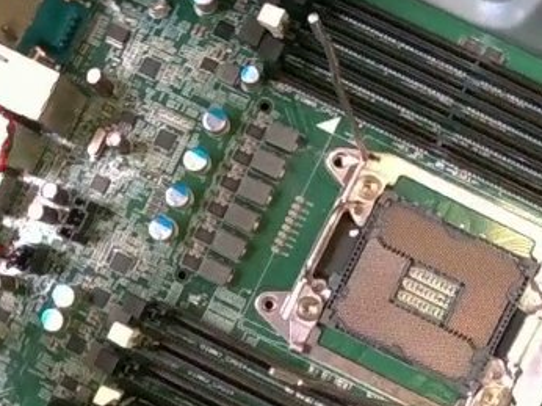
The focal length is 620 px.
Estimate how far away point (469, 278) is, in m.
0.214
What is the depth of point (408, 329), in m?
0.214
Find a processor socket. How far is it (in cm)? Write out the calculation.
Location: (428, 293)
Edges: (351, 256), (504, 330)
Size in pixels = sqrt((504 - 351)^2 + (330 - 256)^2) = 170 px
Real size: about 5.8 cm
Distance = focal length * real size / size in pixels = 620 * 5.8 / 170 = 21.2 cm
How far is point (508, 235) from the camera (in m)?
0.215
